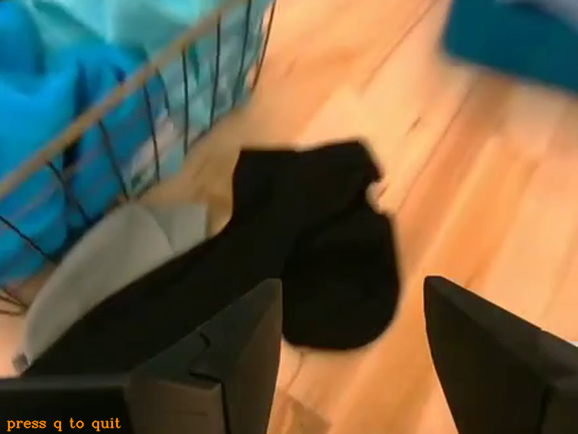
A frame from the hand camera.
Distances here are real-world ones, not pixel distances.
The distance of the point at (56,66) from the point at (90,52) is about 0.019 metres.
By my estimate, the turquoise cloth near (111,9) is 0.221 metres from the camera.
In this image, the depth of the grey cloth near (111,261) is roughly 0.259 metres.
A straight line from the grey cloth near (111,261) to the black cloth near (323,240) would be 0.133 metres long.
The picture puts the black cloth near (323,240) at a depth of 0.293 metres.
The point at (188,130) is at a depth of 0.292 metres.
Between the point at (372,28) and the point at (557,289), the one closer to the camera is the point at (557,289).
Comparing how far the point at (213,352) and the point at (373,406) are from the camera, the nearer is the point at (213,352).
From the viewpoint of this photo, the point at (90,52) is 0.218 metres away.
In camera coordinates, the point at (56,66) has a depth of 0.222 metres.
